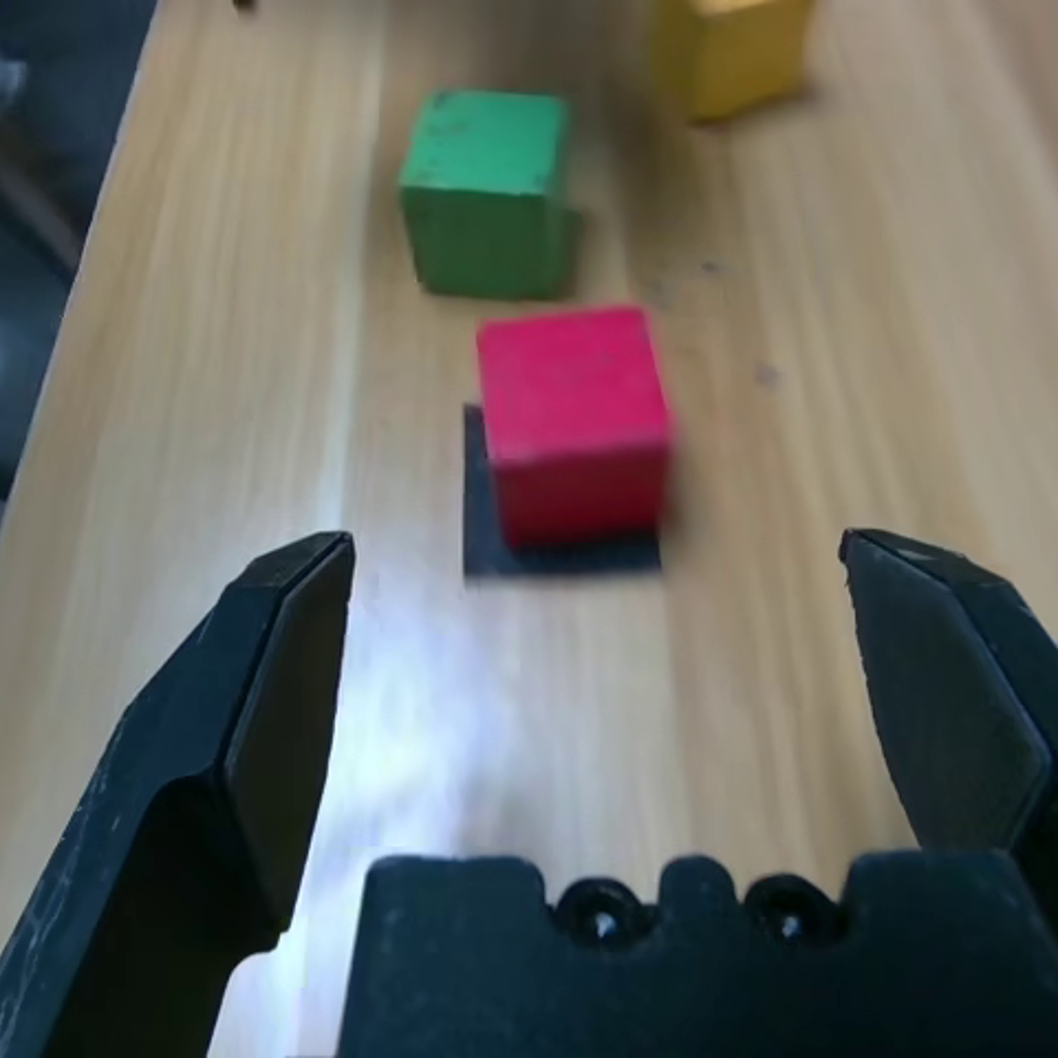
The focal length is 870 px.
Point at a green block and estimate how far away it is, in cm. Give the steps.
Location: (488, 219)
Edge pixels: (488, 93), (488, 296)
Span in pixels = 296 - 93 = 203 px
Real span ~ 5.6 cm
Depth = focal length * real span / span in pixels = 870 * 5.6 / 203 = 24.0 cm
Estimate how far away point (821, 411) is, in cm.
23.5
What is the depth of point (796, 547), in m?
0.215
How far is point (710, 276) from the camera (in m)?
0.262
